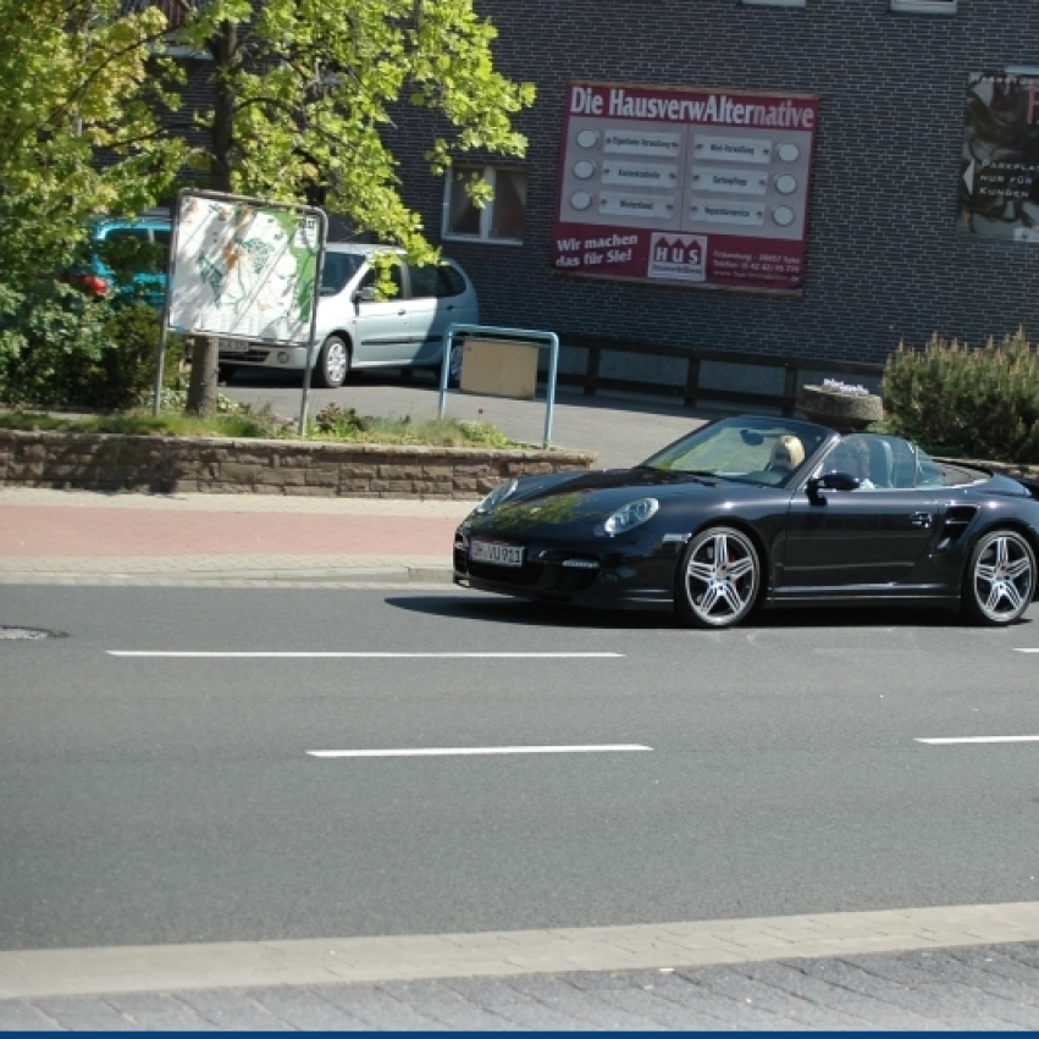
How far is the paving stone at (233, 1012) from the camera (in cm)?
550.0
